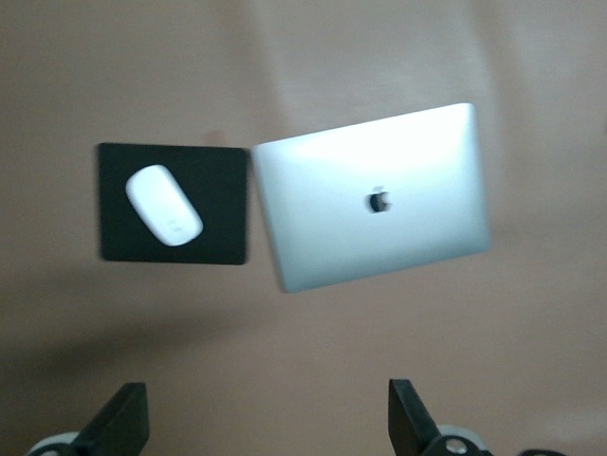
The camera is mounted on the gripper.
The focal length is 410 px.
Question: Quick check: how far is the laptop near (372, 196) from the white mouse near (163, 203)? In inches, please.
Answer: 11.1

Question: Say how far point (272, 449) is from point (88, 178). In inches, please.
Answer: 18.8

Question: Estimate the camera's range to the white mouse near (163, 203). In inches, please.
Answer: 21.0

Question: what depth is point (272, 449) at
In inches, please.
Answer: 24.4

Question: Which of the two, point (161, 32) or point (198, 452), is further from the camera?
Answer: point (198, 452)

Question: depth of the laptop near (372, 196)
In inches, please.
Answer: 22.4

